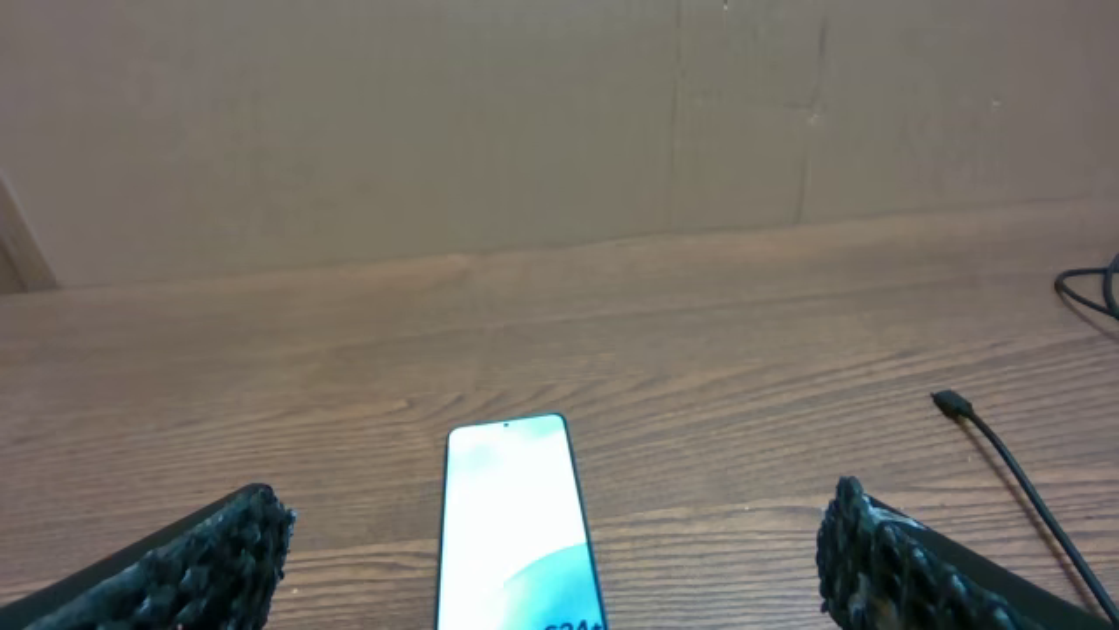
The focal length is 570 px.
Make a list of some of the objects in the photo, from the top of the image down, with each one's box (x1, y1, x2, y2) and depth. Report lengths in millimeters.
- black cable: [932, 390, 1119, 628], 350 mm
- smartphone: [435, 415, 607, 630], 279 mm

